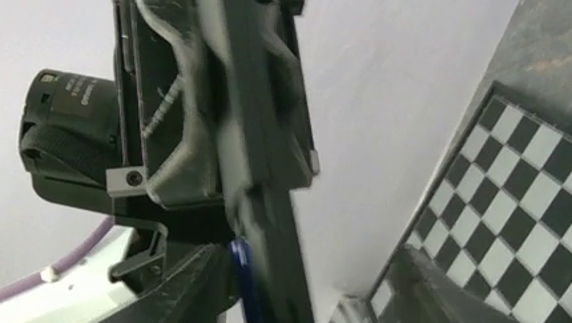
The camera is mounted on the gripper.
Comparing pixel (x=339, y=67) with pixel (x=178, y=303), the nearer to the camera is pixel (x=178, y=303).
Comparing pixel (x=137, y=306) with pixel (x=338, y=17), the nearer to the camera is pixel (x=137, y=306).
Comparing pixel (x=334, y=221) with pixel (x=60, y=270), the nearer to the camera is pixel (x=60, y=270).
From pixel (x=338, y=17) to pixel (x=60, y=270) it is 19.3 in.
Pixel (x=413, y=156) sits 31.3 in from the camera.
The estimated distance from pixel (x=137, y=306) to pixel (x=339, y=67) is 26.5 in.
Pixel (x=334, y=221) and pixel (x=413, y=156) sit about 5.6 in from each other.
